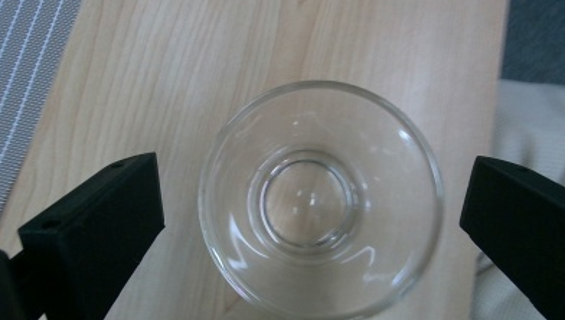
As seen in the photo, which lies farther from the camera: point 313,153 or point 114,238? point 313,153
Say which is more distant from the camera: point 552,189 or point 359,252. point 359,252
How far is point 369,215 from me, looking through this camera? 17.3cm
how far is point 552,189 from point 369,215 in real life 10.6cm
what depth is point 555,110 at 22.7cm
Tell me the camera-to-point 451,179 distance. 17.7cm
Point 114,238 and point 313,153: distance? 12.5cm
